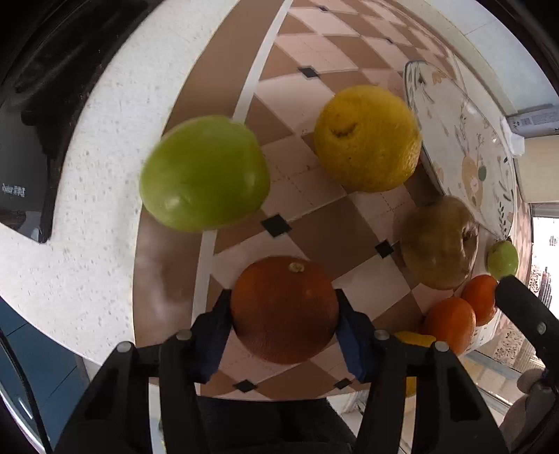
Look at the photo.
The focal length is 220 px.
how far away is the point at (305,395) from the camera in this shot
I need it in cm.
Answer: 12.1 centimetres
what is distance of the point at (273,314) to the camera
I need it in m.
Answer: 0.088 metres
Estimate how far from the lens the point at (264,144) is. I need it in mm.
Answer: 102 millimetres
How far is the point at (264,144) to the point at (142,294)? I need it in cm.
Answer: 10.2 centimetres
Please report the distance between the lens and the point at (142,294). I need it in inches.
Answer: 3.7 inches
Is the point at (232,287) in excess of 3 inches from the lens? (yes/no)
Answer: yes
